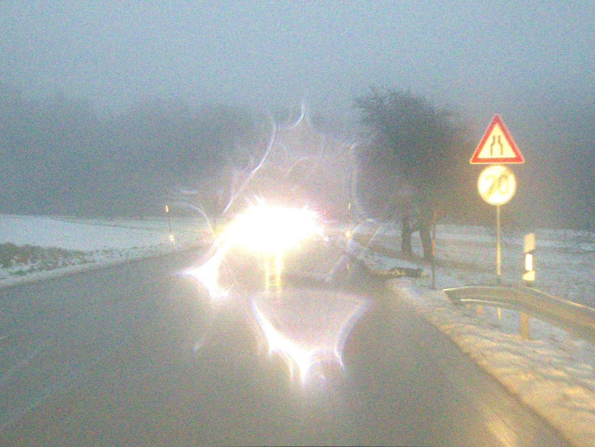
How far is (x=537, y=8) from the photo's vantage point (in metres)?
18.2

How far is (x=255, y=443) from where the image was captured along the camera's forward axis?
321 inches

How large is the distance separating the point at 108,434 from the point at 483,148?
11.2 meters

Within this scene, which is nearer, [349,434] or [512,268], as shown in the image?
[349,434]

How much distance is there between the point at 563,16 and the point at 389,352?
7129 mm

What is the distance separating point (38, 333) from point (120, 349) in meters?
2.41

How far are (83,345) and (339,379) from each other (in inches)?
148

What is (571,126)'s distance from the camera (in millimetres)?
18464

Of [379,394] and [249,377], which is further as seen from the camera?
[249,377]

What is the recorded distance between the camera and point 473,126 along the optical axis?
18.8m

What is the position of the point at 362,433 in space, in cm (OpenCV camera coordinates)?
(44, 141, 864)

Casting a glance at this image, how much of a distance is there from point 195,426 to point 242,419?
341mm

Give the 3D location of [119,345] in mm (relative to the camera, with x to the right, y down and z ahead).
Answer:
(-1935, 1312, 13904)

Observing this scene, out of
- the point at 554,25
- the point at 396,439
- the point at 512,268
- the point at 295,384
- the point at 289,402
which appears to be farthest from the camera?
the point at 554,25

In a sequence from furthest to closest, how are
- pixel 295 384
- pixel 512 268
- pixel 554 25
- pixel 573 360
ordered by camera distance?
pixel 554 25 > pixel 512 268 > pixel 573 360 > pixel 295 384

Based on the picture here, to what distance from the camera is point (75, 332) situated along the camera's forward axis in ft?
51.1

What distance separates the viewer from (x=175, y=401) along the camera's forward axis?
9.95 metres

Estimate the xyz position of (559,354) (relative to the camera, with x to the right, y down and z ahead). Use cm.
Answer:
(272, 134, 1319)

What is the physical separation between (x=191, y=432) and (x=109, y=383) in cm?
259

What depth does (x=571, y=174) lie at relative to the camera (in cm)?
1836

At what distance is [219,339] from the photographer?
48.2 ft

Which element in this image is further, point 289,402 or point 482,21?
point 482,21

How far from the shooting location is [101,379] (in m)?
11.5
